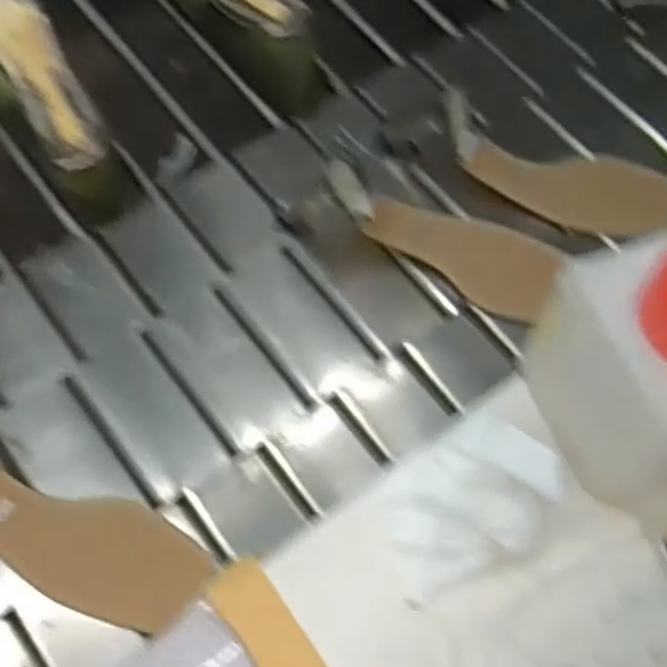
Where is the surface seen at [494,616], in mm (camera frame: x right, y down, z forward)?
(91, 160, 439)

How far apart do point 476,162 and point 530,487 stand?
1.025ft

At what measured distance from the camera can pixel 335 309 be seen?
0.62m

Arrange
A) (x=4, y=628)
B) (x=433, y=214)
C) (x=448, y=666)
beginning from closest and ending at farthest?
(x=448, y=666) < (x=4, y=628) < (x=433, y=214)

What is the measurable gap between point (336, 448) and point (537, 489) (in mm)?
158

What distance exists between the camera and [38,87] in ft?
2.13

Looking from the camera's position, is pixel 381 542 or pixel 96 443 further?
pixel 96 443

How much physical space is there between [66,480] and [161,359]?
0.11 meters

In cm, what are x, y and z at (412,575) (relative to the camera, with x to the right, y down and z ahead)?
(4.5, 14.0, 45.1)

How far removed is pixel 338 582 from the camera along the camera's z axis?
45.1 cm

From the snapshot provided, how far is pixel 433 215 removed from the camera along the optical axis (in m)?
0.73

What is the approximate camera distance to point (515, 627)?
0.44 meters

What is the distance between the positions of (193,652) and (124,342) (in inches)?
9.47

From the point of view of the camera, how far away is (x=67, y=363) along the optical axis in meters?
0.59

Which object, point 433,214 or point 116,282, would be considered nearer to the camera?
point 116,282

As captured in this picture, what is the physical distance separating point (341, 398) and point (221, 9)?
353 mm

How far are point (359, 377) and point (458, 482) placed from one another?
14.2 cm

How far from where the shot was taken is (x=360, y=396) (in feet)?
1.88

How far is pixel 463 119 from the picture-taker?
2.150ft

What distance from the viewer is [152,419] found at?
0.57m

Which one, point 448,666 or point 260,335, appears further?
point 260,335

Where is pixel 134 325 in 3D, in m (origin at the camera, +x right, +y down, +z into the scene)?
(-0.147, -0.003, 0.607)

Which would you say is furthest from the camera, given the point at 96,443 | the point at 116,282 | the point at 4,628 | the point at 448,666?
the point at 116,282
